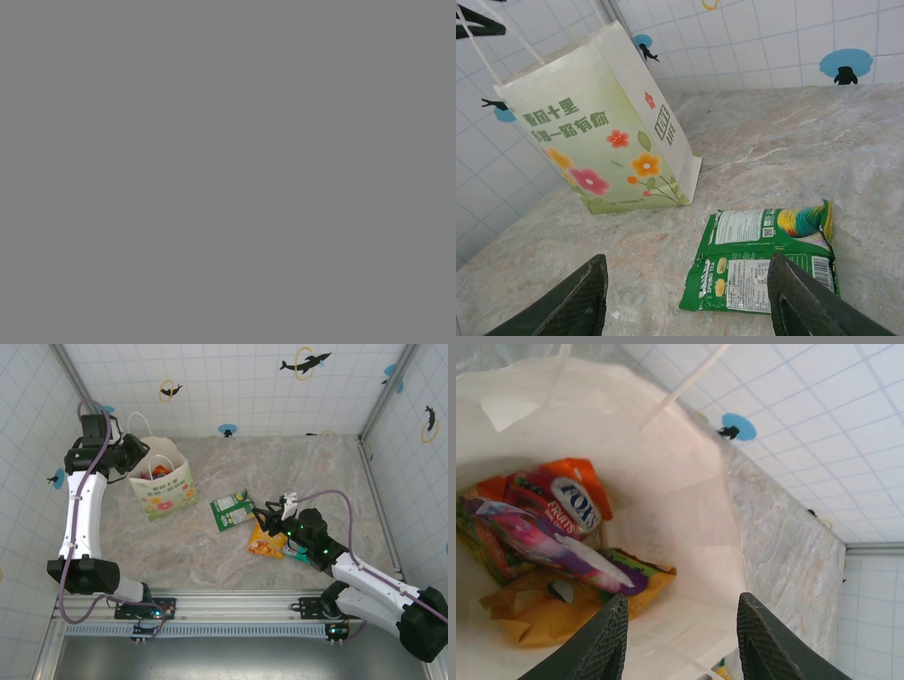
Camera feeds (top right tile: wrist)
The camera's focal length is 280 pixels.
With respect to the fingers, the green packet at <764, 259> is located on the right.
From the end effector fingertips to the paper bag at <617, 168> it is 30.9 cm.
